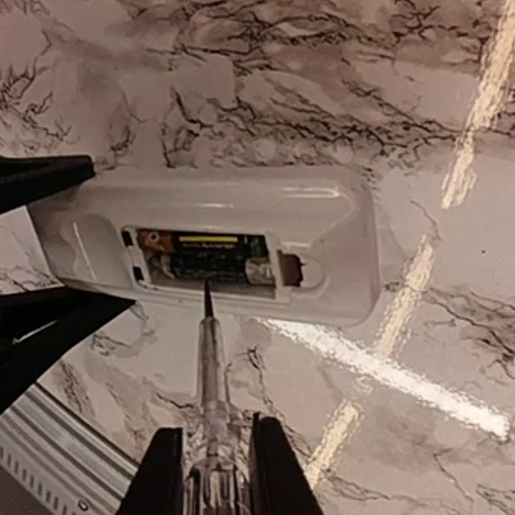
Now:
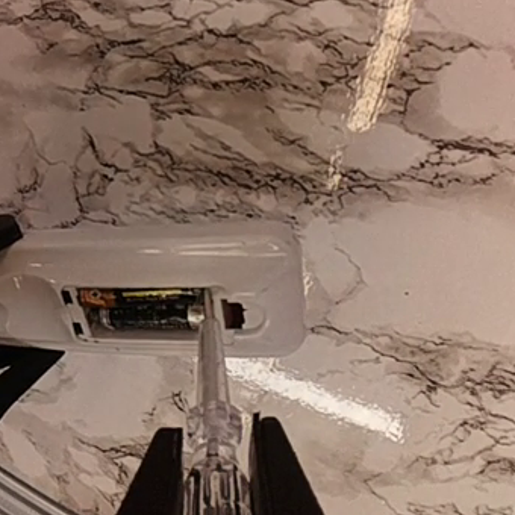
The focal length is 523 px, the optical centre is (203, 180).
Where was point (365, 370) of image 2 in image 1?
[439, 333]
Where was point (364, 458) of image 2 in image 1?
[434, 430]
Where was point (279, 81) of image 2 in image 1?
[354, 33]
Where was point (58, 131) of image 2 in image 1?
[148, 90]
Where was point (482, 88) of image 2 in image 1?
out of view
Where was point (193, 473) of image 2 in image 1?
on the gripper
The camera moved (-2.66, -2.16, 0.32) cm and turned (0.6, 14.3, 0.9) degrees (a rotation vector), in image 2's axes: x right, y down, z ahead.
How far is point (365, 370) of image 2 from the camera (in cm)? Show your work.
Match in image 1: (439, 333)
Lens distortion: too large to triangulate
Depth ≈ 24.7 cm
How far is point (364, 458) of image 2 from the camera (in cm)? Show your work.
Match in image 1: (434, 430)
Lens distortion: too large to triangulate
Depth ≈ 24.8 cm
